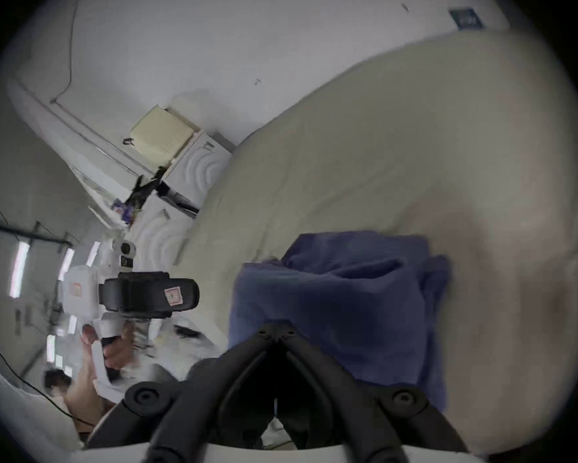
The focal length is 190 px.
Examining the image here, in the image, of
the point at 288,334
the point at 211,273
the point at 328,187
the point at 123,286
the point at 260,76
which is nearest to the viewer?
the point at 288,334

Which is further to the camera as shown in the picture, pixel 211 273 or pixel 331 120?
pixel 211 273

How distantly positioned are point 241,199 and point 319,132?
0.935 feet

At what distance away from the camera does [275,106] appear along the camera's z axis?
1095 millimetres

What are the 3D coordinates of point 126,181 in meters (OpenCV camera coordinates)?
(-1.685, -0.553, 1.431)

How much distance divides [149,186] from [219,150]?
59.5cm

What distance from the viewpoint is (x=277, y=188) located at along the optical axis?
0.381m

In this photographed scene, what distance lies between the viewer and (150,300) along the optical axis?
154 millimetres

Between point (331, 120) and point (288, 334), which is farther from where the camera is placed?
point (331, 120)

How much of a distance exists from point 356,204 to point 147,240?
1.179 metres

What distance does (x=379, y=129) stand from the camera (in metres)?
0.229

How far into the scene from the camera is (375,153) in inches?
8.43

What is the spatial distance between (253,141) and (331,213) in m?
0.894

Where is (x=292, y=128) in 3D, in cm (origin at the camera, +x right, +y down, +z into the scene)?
(1.6, -31.7, 52.7)

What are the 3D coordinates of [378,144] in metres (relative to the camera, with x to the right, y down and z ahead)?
(0.120, -0.117, 0.218)

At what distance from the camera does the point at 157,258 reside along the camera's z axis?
95.0 centimetres

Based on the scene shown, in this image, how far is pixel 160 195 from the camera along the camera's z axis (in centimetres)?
101.1

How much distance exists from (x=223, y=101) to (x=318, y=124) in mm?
1172

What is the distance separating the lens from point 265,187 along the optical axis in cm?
43.0

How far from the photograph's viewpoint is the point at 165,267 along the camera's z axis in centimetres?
97.8

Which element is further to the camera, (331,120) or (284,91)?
(284,91)

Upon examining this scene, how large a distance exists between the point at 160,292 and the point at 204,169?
4.144 feet

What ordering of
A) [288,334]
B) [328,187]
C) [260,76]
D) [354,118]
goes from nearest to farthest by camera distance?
[288,334], [328,187], [354,118], [260,76]
